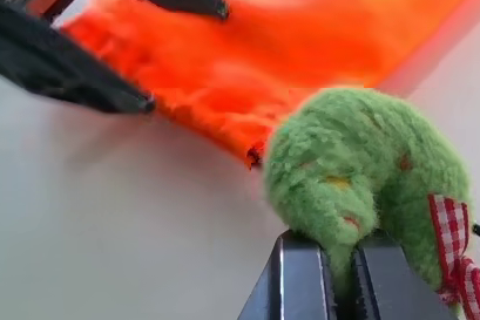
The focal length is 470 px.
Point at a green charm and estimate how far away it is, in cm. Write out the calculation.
Position in the image: (366, 177)
Edges: (306, 102), (443, 286)
Span in the image = sqrt((443 - 306)**2 + (286 - 102)**2) = 229 px
Physical span ~ 4.6 cm
Depth = focal length * physical span / span in the image = 470 * 4.6 / 229 = 9.4 cm
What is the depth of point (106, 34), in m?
0.188
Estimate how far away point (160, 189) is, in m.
0.176
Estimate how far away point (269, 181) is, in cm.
8.9
